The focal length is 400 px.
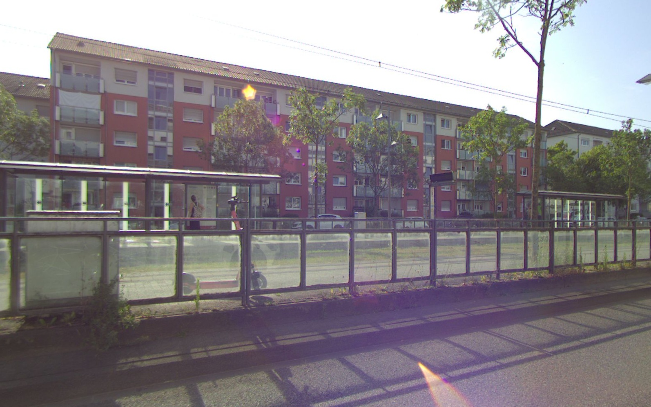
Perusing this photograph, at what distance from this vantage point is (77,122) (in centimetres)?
3497

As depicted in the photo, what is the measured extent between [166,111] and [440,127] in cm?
3355

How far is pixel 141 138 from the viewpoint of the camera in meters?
36.3

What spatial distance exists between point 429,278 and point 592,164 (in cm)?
7129

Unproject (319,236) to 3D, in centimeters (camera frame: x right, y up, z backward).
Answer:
(-26, -135, -1720)

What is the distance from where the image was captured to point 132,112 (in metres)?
36.0

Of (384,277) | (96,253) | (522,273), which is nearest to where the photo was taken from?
(96,253)

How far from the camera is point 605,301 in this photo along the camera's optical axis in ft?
20.8

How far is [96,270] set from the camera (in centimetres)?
391

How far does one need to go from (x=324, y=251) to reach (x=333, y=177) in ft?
109

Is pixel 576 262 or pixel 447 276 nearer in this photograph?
pixel 447 276

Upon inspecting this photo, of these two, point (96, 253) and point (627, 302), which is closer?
point (96, 253)

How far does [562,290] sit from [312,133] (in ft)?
41.8

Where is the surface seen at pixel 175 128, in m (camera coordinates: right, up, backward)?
(-13.92, 6.63, -37.63)

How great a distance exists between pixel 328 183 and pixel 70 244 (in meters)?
41.1

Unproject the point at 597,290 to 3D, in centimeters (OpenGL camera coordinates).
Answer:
(465, -143, -675)

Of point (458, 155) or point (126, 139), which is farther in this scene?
point (458, 155)

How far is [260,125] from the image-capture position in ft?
93.6

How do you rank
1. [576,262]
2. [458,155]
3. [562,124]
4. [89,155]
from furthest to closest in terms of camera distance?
[562,124] > [458,155] > [89,155] > [576,262]

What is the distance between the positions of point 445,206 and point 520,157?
55.6 ft

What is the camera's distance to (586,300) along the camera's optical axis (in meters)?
6.42

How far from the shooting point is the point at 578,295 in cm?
640

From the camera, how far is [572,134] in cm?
6709
